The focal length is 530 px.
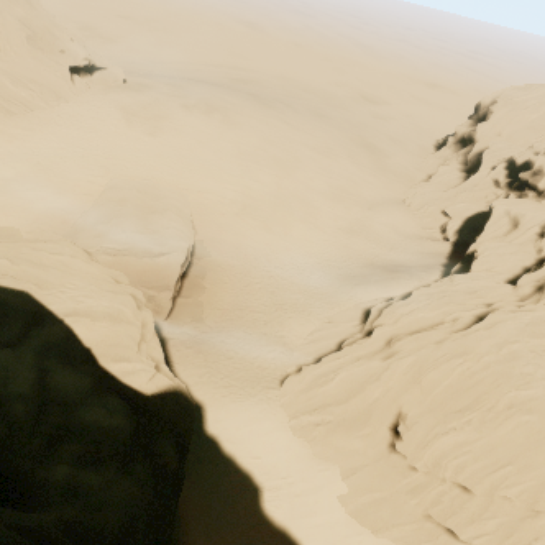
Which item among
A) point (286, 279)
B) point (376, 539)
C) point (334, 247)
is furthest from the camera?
point (334, 247)

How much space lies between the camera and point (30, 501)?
17.8m

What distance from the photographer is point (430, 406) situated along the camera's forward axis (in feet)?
93.2

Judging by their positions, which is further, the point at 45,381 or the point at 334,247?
the point at 334,247

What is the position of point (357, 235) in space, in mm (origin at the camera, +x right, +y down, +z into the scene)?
(8541, -3937, 51895)

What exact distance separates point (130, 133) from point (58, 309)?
3219 cm

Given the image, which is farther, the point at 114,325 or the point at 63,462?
the point at 114,325

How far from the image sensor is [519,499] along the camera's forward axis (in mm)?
25509

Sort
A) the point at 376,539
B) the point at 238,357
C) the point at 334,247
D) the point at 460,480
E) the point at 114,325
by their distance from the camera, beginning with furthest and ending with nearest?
the point at 334,247 > the point at 238,357 > the point at 376,539 > the point at 460,480 > the point at 114,325

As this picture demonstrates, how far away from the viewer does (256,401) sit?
32.5 metres

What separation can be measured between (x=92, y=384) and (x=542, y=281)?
27862 millimetres

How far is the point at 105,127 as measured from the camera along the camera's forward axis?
159 ft

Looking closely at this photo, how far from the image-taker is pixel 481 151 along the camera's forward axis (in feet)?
224

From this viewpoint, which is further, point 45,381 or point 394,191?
point 394,191

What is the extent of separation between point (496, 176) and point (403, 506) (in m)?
42.4

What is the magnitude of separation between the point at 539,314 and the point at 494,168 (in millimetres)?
36562

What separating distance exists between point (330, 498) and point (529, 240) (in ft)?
83.9

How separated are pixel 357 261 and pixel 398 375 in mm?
19118

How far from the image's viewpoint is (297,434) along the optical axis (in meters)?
31.4

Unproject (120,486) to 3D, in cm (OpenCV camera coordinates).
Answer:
(-504, 703, 1919)

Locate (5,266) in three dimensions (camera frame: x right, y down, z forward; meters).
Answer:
(-10.22, -0.38, 20.98)

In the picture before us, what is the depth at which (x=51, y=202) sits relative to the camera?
40801 mm

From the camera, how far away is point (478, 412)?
88.6 feet
